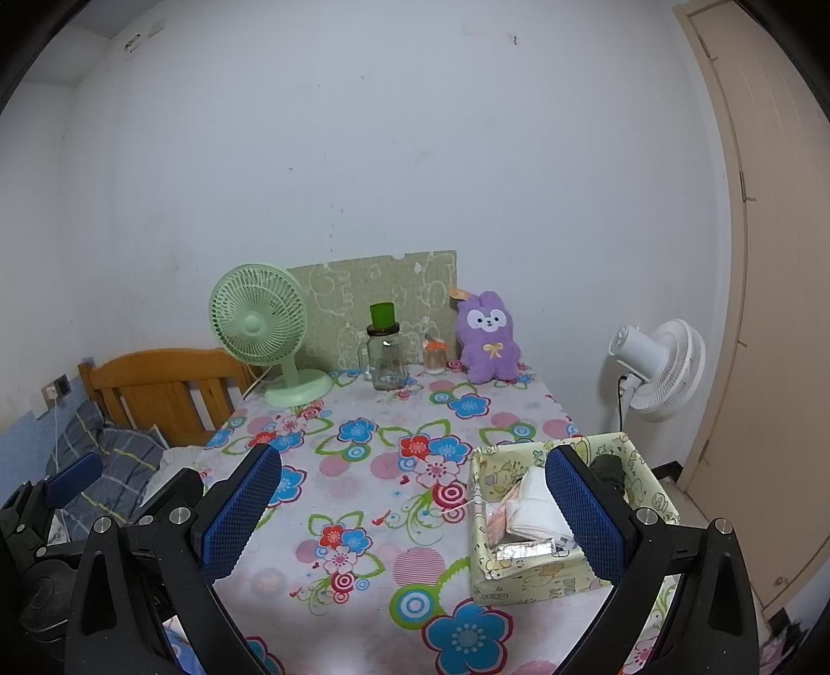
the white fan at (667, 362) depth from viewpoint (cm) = 62.1
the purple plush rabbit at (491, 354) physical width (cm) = 11.9
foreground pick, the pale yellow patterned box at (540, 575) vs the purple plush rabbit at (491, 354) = pale yellow patterned box
